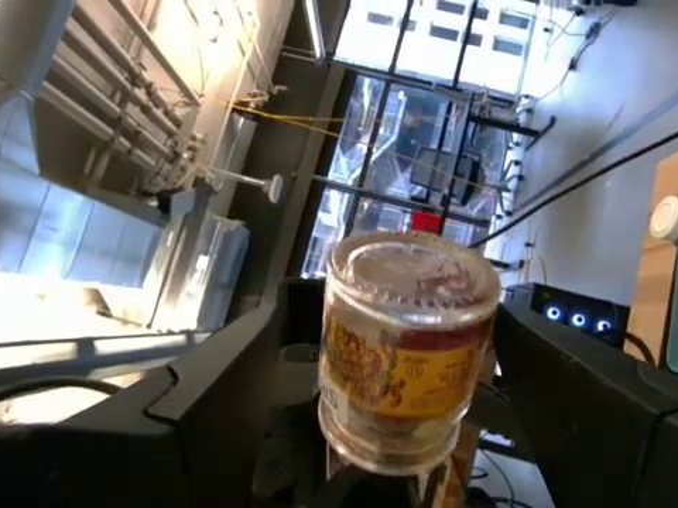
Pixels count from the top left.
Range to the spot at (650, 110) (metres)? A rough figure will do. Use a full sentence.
From the lens, the spot at (650, 110) is about 2.40 metres away.
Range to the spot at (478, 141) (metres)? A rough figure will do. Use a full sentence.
From the lens, the spot at (478, 141) is about 4.34 metres away.
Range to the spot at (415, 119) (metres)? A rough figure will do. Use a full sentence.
From the lens, the spot at (415, 119) is about 4.09 metres away.
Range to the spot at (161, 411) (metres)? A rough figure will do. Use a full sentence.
From the lens, the spot at (161, 411) is about 0.06 metres away.
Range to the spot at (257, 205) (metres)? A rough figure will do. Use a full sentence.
From the lens, the spot at (257, 205) is about 3.89 metres away.
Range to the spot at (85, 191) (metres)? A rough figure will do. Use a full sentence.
From the lens, the spot at (85, 191) is about 1.95 metres away.
